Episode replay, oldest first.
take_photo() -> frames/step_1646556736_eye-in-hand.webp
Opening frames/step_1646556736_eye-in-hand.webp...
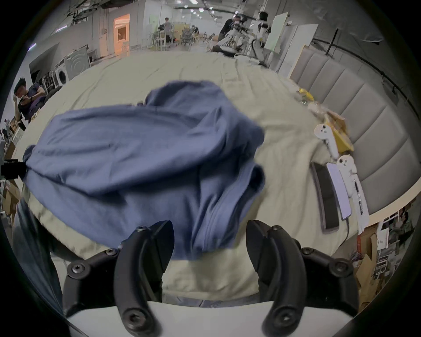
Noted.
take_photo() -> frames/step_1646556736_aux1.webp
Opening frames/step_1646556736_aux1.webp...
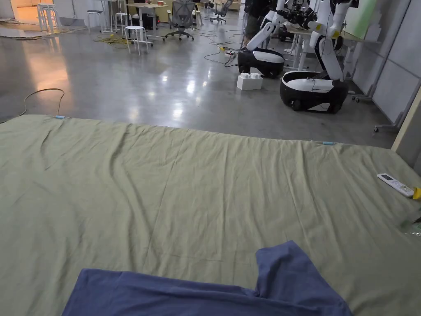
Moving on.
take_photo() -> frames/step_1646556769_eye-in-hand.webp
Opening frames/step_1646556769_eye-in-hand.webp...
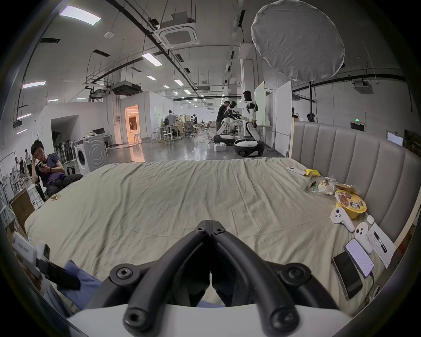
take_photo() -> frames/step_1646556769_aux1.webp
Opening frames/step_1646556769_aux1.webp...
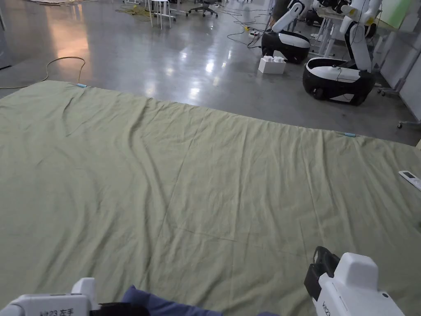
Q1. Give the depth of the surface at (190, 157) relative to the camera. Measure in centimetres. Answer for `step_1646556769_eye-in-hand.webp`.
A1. 314.2 cm

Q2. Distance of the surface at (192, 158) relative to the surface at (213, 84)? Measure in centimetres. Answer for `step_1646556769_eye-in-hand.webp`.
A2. 593.4 cm

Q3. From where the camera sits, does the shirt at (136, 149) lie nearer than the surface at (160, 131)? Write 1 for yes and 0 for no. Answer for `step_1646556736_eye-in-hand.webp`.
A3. 1

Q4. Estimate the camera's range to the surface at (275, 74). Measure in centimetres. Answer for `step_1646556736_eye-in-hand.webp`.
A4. 65.2 cm

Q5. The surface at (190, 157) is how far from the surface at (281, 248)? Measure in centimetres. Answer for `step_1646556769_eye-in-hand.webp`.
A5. 300.8 cm

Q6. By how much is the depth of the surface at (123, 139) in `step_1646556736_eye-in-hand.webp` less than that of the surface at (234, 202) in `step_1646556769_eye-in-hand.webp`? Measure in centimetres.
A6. 26.1 cm

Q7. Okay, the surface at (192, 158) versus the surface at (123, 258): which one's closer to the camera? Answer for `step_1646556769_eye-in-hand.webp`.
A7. the surface at (123, 258)

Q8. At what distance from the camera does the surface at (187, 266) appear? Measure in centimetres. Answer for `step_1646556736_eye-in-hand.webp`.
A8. 11.0 cm

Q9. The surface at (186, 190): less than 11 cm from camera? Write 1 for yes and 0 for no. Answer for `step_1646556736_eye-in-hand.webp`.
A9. 0

